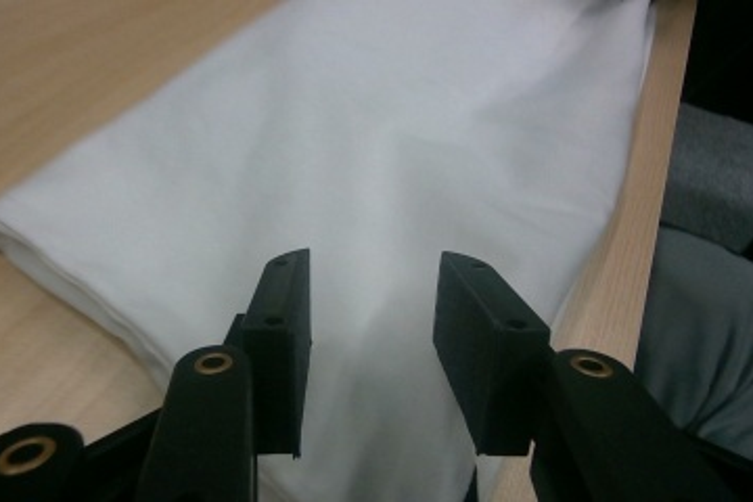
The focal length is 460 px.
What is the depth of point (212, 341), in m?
0.14
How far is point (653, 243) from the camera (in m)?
0.18
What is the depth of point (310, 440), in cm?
10.2
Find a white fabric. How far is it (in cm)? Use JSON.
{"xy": [390, 130], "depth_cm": 19.7}
